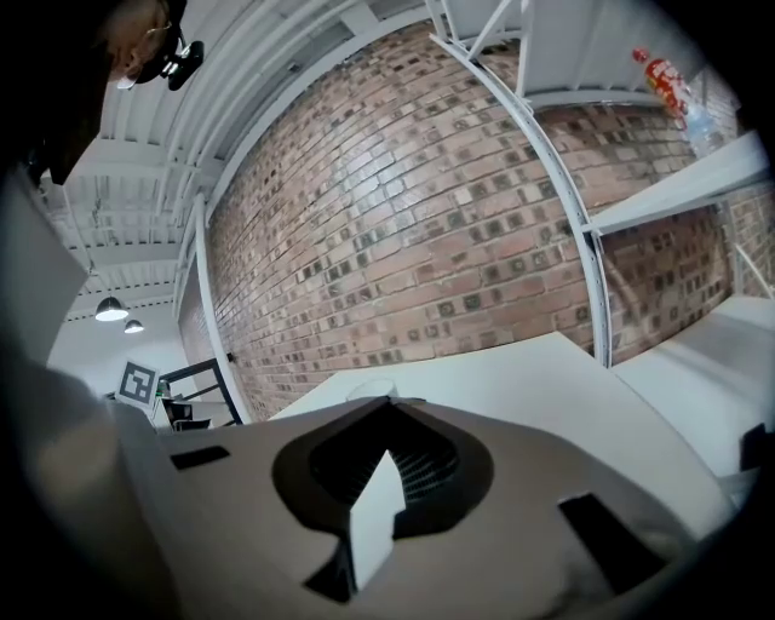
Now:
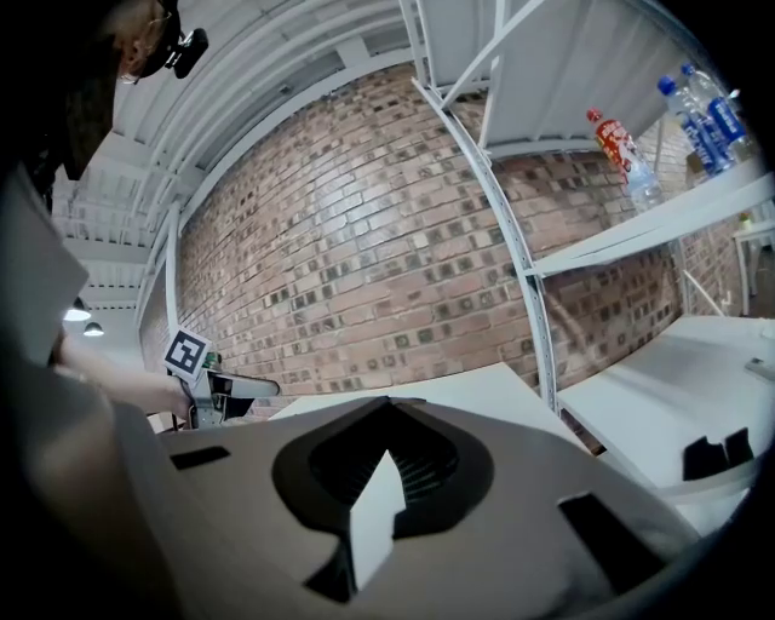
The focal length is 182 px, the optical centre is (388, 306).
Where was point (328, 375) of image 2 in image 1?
[366, 349]
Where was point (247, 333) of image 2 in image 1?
[282, 310]
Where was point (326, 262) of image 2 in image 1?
[359, 228]
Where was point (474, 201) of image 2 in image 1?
[518, 152]
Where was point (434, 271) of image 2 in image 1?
[480, 229]
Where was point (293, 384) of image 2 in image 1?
[330, 359]
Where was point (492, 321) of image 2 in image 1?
[546, 285]
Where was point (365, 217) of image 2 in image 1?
[398, 176]
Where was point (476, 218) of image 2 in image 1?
[523, 170]
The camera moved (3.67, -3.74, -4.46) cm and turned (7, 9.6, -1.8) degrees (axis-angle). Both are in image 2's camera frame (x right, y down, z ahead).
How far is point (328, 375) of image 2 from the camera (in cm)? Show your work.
In image 1: (366, 349)
Lens distortion: small
With the camera's turn undone = (366, 349) rotated by (-7, -9.6, 1.8) degrees = (331, 374)
Parallax in x = 331 − 328 = 3 px, too small to triangulate
Estimated depth ≈ 67.6 cm
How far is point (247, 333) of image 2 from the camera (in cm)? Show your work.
In image 1: (282, 310)
Lens distortion: too large to triangulate
Estimated depth ≈ 80.9 cm
